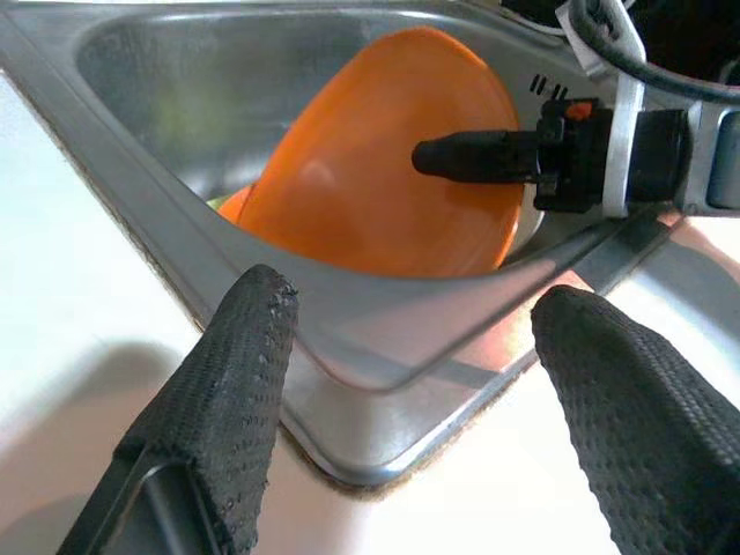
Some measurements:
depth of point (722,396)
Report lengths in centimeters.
6.4 cm

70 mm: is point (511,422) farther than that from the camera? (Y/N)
Y

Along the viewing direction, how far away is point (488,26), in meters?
0.537 m

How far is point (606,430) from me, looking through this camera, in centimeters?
7.4 cm

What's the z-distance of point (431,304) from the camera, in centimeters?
17.3 cm

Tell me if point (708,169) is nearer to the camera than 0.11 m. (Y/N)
N

